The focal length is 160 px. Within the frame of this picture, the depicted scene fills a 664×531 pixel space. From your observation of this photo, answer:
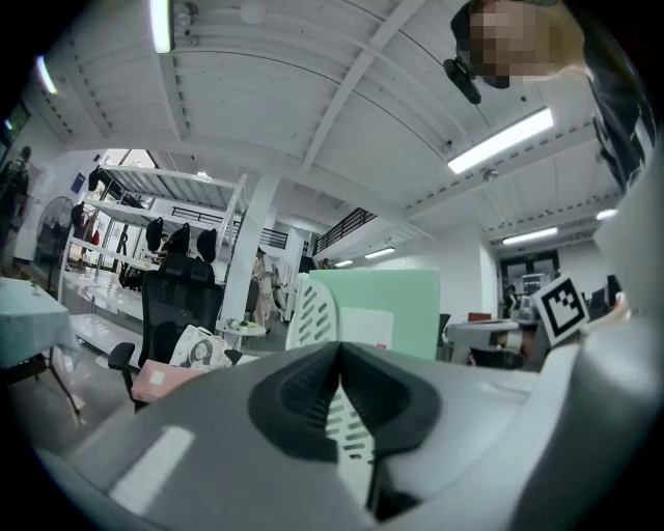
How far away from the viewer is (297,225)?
6735mm

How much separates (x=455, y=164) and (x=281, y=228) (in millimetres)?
6690

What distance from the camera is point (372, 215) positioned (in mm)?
3758

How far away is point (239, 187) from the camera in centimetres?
116.1

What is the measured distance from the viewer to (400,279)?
0.688 ft

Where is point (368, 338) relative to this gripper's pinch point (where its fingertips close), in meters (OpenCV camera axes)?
(0.040, 0.054, 0.103)

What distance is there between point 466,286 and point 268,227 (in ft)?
22.32

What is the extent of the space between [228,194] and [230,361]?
1.46 m

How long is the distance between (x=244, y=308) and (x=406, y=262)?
12.147 ft

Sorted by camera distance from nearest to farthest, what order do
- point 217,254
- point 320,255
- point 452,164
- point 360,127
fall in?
point 217,254
point 452,164
point 360,127
point 320,255

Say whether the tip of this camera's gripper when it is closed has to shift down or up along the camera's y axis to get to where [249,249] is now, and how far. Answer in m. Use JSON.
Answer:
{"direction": "up", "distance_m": 0.221}

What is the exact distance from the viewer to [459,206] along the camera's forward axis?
2.26 m

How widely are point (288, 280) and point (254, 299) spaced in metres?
1.78

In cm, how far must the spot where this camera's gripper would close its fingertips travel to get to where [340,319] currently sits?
14.2

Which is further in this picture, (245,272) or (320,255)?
(320,255)

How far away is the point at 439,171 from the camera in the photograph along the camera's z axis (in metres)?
1.74

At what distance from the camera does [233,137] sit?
1.53 meters

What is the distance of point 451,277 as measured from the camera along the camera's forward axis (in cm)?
278.3

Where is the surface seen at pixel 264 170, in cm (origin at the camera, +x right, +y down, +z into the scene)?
(-92.8, -122.5, 175.3)

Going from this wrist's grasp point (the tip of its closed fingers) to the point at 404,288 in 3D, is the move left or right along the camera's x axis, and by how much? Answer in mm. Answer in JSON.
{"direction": "right", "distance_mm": 86}

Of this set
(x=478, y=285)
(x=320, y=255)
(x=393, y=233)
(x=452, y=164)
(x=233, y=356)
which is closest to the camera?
(x=233, y=356)

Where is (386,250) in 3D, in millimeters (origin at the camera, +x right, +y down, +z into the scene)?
(1298, -365, 3884)

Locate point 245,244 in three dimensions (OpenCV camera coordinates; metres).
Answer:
(-0.983, -0.224, 1.565)

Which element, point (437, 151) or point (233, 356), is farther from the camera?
point (437, 151)

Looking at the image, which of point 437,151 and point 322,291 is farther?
point 437,151

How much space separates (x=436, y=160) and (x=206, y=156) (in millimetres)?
3047

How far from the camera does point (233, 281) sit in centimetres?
147.0
